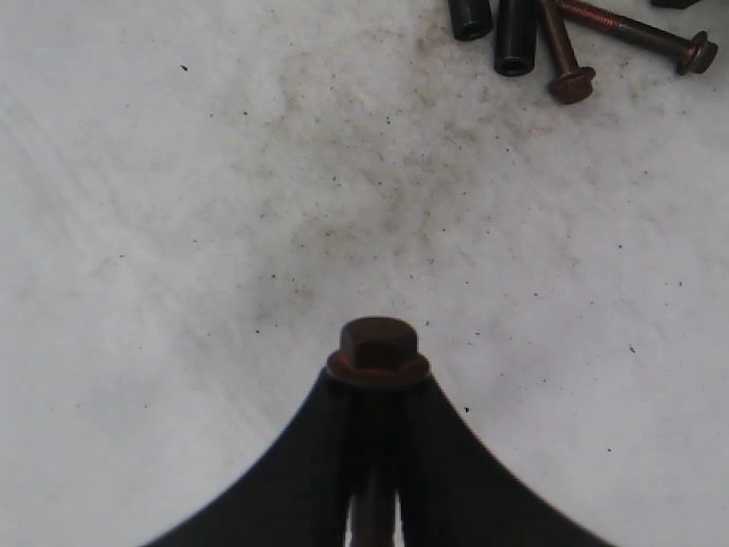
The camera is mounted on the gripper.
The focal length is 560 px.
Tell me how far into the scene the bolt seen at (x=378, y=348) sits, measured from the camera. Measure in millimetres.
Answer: 105 mm
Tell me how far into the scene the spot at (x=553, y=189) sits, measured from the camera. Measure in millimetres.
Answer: 257 mm
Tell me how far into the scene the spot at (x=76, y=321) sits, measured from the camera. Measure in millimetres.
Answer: 232 mm
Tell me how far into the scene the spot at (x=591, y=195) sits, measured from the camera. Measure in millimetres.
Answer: 258 mm
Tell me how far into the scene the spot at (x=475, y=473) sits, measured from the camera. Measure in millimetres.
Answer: 77 mm
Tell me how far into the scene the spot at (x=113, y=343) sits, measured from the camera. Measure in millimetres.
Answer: 232 mm
